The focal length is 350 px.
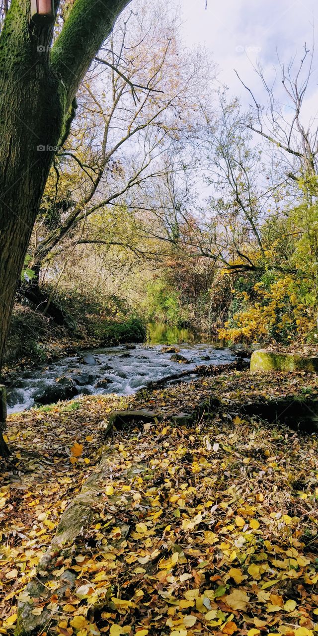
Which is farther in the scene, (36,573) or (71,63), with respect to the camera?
(71,63)

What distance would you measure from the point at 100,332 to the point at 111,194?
566cm

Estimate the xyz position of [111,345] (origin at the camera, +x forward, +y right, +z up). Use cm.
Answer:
(1494, -203, -118)

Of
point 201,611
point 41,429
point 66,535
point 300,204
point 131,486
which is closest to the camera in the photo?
point 201,611

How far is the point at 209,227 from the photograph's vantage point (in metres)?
12.6

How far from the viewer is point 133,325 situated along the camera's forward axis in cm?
1669

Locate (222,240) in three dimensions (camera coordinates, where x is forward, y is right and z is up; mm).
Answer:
(12227, 2217, 2703)

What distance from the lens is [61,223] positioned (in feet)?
38.4

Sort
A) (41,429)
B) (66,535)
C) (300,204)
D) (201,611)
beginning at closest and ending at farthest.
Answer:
(201,611)
(66,535)
(41,429)
(300,204)

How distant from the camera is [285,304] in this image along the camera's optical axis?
950cm

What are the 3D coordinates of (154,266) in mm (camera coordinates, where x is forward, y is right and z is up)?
(18109, -219, 2691)

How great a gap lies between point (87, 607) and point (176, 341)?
1458 centimetres

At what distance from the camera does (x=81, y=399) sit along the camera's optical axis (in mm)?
7660

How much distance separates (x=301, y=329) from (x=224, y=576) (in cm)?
811

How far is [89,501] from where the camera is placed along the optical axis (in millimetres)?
2715

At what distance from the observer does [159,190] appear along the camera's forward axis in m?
21.3

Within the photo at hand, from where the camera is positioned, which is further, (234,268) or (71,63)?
(234,268)

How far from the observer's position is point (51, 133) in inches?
126

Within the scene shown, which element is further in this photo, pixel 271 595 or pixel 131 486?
pixel 131 486

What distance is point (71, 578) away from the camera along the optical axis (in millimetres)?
2021

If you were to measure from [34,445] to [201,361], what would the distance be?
7498 millimetres

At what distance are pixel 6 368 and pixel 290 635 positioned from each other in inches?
363

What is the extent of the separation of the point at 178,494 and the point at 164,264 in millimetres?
18261
